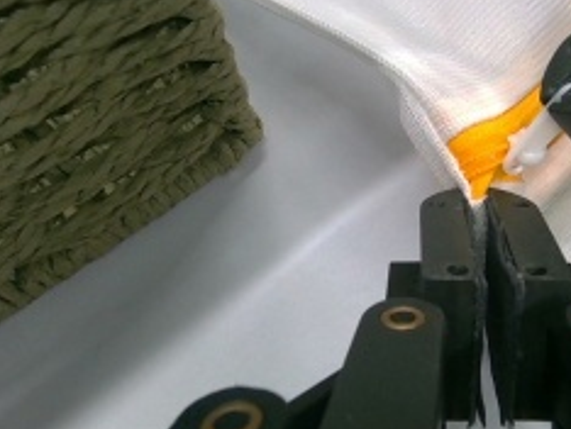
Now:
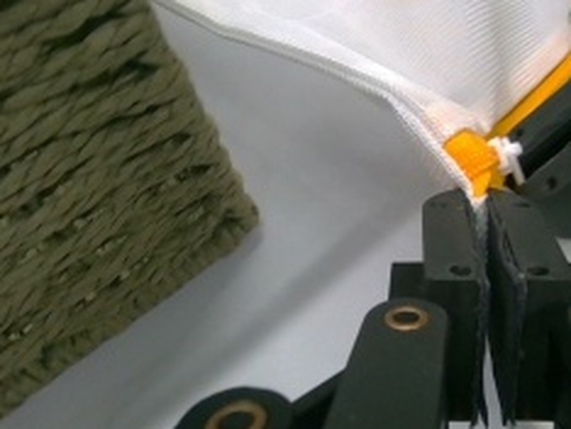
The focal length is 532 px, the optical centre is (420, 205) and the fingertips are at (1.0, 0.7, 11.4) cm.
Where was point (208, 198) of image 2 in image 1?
[208, 103]
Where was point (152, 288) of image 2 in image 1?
[142, 206]
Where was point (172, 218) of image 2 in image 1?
[165, 124]
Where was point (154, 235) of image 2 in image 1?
[145, 142]
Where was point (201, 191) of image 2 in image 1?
[201, 93]
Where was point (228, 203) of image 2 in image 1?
[230, 111]
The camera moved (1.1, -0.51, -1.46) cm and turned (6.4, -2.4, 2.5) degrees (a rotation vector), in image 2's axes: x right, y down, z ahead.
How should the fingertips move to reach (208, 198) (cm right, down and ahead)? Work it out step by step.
Match in image 1: (208, 103)
Lens distortion: small
With the camera's turn undone = (208, 103) rotated by (-6.4, 2.4, -2.5) degrees = (233, 173)
Shift in x = 233 - 208 = 25 px
Pixels from centre = 233 - 420 = -187 px
Depth = (focal length · move right - pixels from centre · move ahead) / shift = (532 · 1.1 - (-187) · (-1.46)) / 25 = (585.2 - 273.02) / 25 = 312.18 / 25 = 12.5 cm
Right of the camera = (x - centre x) · depth / focal length = (208 - 420) · 12.5 / 532 = -5.0 cm
Down from the camera = (y - centre y) · depth / focal length = (198 - 205) · 12.5 / 532 = -0.2 cm
Offset = (right, down, depth) - fingertips = (-5.0, -0.2, 12.5) - (1.0, 0.7, 11.4) = (-6.0, -0.9, 1.1) cm
If I closed now, would that point be between the fingertips? no
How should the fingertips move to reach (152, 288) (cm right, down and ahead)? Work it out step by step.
Match in image 1: (142, 206)
Lens distortion: small
With the camera's turn undone = (142, 206) rotated by (-6.4, 2.4, -2.5) degrees = (169, 277)
Shift in x = 169 - 152 = 17 px
Pixels from centre = 169 - 420 = -251 px
Depth = (focal length · move right - pixels from centre · move ahead) / shift = (532 · 1.1 - (-251) · (-1.46)) / 17 = (585.2 - 366.46) / 17 = 218.74 / 17 = 12.9 cm
Right of the camera = (x - centre x) · depth / focal length = (152 - 420) · 12.9 / 532 = -6.5 cm
Down from the camera = (y - centre y) · depth / focal length = (288 - 205) · 12.9 / 532 = 2.0 cm
Offset = (right, down, depth) - fingertips = (-6.5, 2.0, 12.9) - (1.0, 0.7, 11.4) = (-7.5, 1.3, 1.5) cm
If I closed now, would that point be between the fingertips? no
